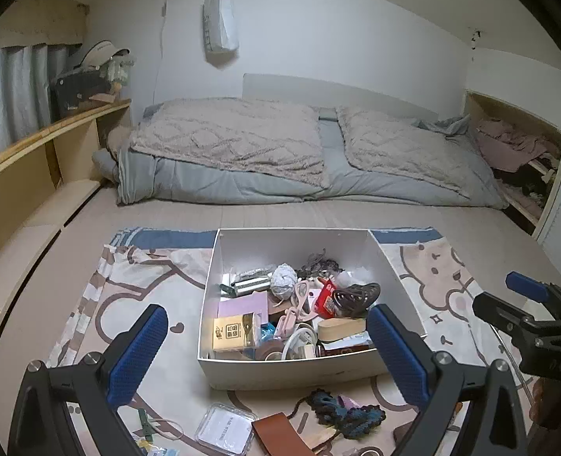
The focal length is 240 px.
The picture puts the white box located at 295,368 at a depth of 10 in.
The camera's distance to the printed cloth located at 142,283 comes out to 17 in.
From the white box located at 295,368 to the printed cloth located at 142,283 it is 14 in.
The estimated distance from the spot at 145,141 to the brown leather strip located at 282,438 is 33 in.
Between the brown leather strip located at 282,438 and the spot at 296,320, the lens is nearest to the brown leather strip located at 282,438.
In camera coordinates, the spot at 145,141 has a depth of 26 in.
